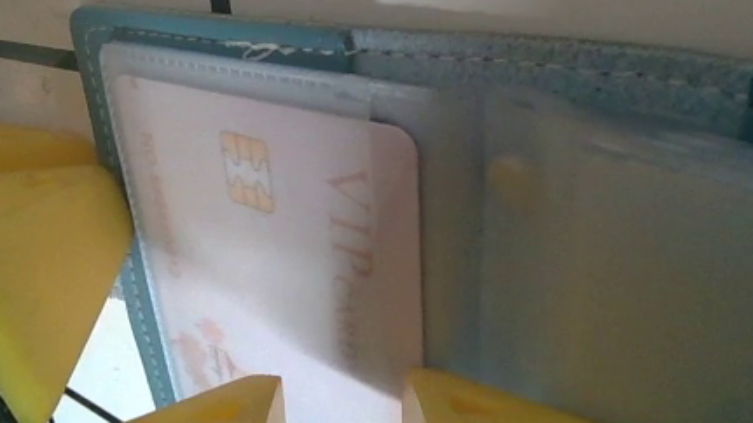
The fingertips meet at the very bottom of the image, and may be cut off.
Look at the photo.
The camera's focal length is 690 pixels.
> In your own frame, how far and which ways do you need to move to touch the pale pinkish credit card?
1.0cm to the left, then 2.0cm up, then 1.8cm forward.
